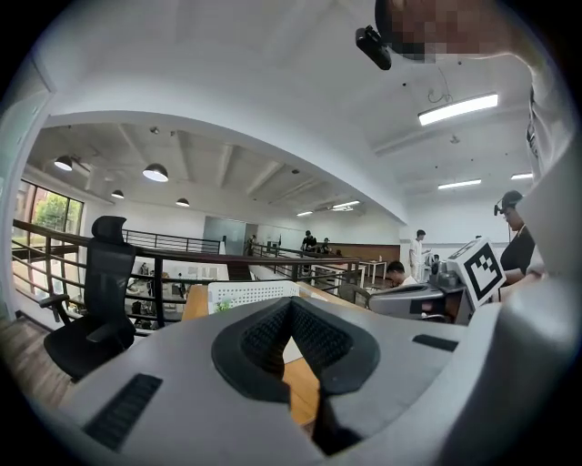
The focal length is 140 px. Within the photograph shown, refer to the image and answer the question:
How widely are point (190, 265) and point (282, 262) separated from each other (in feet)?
20.07

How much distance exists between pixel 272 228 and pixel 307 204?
2093 mm

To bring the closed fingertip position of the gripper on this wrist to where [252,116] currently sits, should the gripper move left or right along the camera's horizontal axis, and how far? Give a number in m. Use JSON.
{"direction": "left", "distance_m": 0.398}

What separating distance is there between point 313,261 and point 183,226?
20.841 feet

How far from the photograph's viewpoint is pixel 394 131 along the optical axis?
209.5cm

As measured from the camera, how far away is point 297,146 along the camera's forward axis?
58.95 inches

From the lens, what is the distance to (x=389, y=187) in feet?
10.20

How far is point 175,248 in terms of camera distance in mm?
5123

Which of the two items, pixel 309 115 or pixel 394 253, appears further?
pixel 394 253

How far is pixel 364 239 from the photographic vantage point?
5.29 metres

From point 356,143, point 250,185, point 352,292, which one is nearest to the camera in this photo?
point 352,292

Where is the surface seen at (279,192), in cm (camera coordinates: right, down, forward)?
(-40.9, -174.0, 611.4)

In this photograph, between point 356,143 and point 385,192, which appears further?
point 385,192

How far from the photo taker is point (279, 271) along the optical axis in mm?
4355

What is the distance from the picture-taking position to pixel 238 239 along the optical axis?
21.884 feet

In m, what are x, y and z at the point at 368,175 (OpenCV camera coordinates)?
(1.643, -1.138, 2.473)

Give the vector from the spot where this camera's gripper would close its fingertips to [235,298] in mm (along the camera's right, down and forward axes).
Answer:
(-219, 213, 380)

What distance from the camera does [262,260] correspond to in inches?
49.88

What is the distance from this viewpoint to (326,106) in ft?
6.25

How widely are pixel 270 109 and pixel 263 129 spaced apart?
395 mm

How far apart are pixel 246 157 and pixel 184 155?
208.1 cm

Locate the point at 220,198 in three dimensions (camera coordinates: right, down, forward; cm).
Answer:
(-322.6, -150.8, 604.3)

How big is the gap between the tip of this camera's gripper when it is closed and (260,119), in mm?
1741

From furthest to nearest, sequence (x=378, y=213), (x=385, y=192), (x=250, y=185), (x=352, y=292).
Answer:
(x=250, y=185), (x=378, y=213), (x=385, y=192), (x=352, y=292)

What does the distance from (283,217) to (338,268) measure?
14.119ft

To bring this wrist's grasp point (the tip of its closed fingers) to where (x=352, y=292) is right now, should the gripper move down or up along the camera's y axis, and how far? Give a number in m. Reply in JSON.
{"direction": "down", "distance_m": 0.788}
